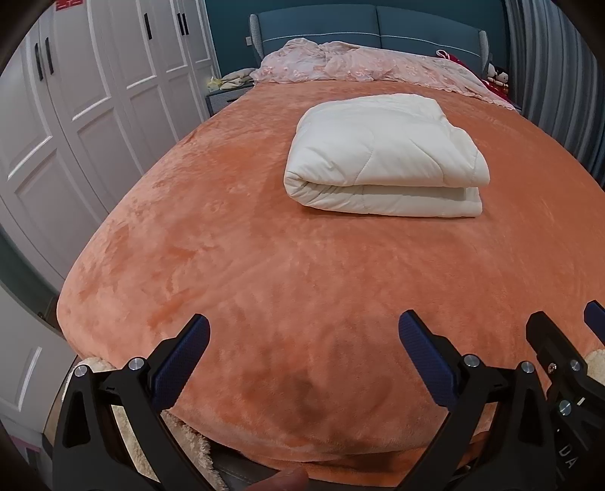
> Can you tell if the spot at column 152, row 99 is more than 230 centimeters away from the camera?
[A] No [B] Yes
A
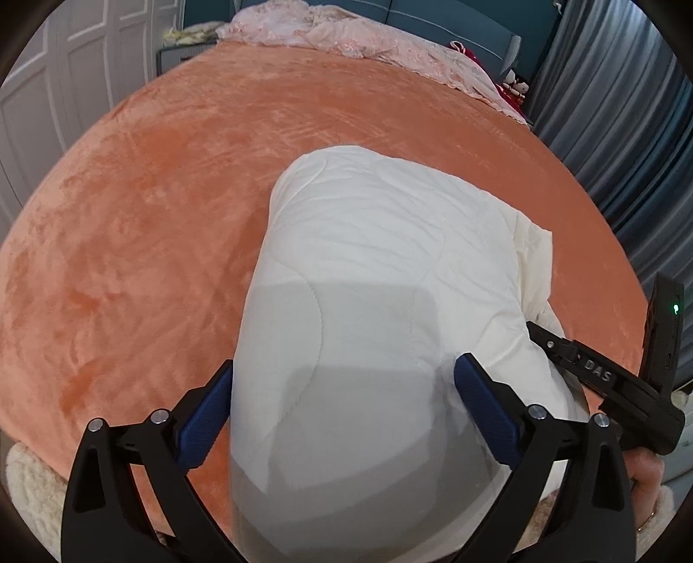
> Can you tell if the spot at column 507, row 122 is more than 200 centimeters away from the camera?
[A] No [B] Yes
A
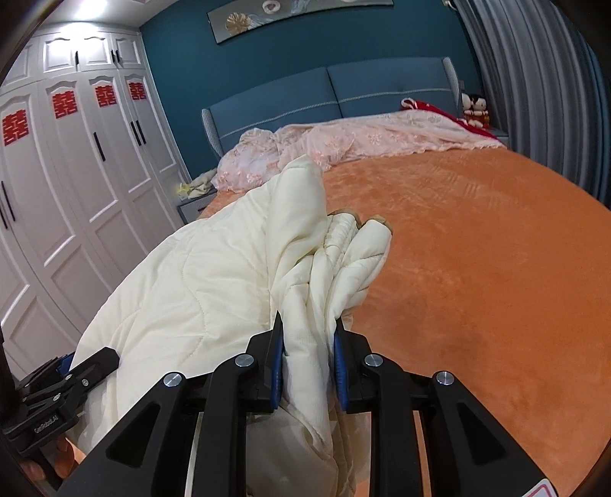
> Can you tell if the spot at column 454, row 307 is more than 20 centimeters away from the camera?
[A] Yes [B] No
A
